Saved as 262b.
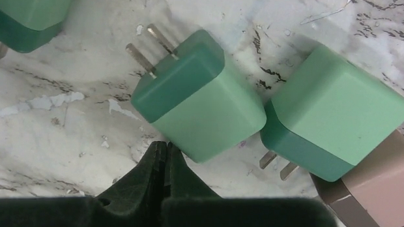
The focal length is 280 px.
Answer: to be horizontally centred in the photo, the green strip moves right.
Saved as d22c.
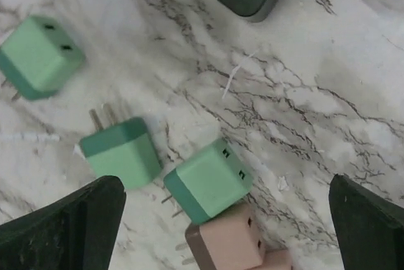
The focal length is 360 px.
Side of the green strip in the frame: left.
